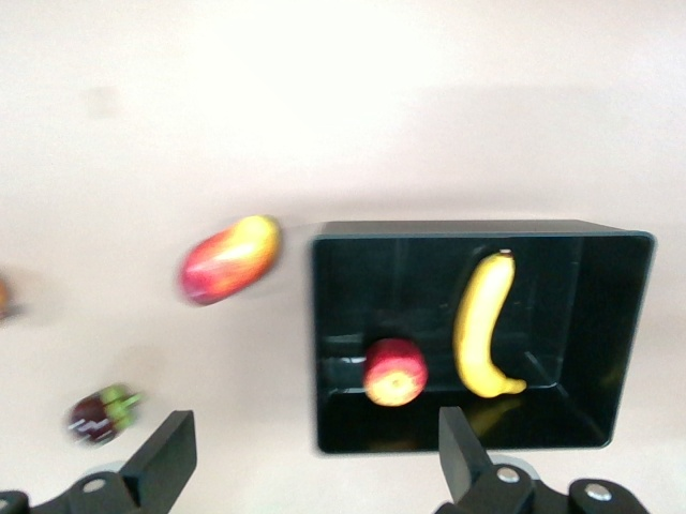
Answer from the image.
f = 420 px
The distance from the camera to the spot at [161, 289] comes out to 19.0 in.
From the viewpoint of this photo, the spot at [226, 459] is 22.2 in away.
The range from the camera to the spot at [430, 329] is 20.2 in.
Measured from the camera, the spot at [297, 342] is 20.1 in away.
Seen from the camera, the spot at [283, 332] lies at a depth of 19.9 in.
The distance from the camera to the spot at [487, 319] comes out to 18.4 in.
Along the camera's viewing axis, the spot at [264, 393] is 21.0 in out.
